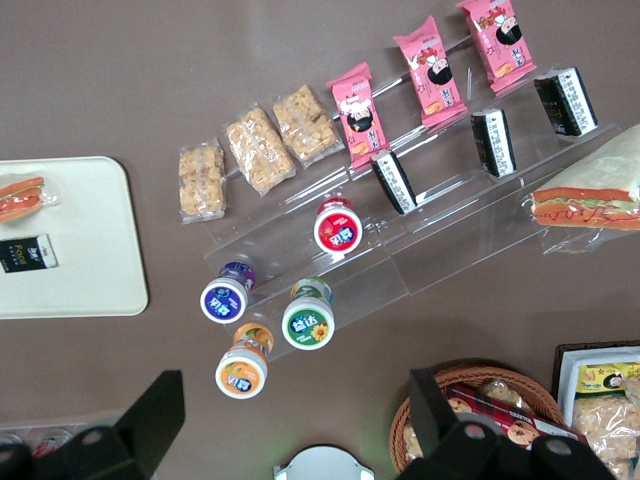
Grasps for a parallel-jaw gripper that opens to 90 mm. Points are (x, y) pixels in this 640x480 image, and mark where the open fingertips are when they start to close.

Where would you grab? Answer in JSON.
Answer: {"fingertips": [[373, 190], [411, 171]]}

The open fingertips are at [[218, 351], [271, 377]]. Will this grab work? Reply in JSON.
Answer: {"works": true}

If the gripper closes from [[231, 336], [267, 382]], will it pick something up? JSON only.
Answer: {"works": true}

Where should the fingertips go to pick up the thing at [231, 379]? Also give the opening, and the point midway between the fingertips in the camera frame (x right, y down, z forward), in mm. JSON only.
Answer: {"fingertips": [[215, 352], [276, 374]], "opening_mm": 75, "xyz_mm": [-92, 144, 450]}

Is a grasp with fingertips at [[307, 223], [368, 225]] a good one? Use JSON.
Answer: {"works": true}

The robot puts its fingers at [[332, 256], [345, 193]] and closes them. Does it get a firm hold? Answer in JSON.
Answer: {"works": true}

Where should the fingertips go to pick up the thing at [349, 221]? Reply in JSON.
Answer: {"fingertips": [[306, 226], [368, 224]]}

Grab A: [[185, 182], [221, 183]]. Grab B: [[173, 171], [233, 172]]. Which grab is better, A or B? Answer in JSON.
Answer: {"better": "B", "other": "too_narrow"}

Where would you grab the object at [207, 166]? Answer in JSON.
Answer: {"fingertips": [[174, 182], [234, 186]]}

